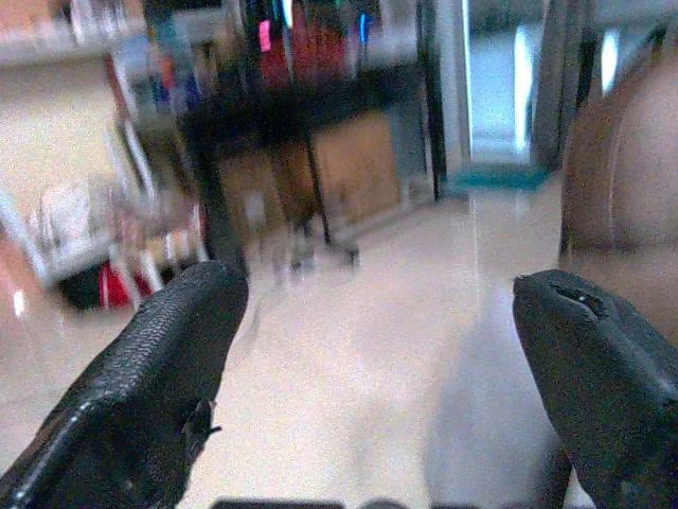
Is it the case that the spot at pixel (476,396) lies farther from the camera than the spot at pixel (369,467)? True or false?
false
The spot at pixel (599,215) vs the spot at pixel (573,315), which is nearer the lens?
the spot at pixel (573,315)
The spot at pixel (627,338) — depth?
0.07 m
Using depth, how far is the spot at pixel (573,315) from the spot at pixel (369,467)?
0.87 m
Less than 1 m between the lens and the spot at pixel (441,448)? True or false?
true
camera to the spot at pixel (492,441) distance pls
0.60 m
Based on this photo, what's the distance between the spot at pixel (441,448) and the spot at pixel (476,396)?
0.13 m
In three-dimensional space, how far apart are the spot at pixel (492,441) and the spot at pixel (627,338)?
0.61 m
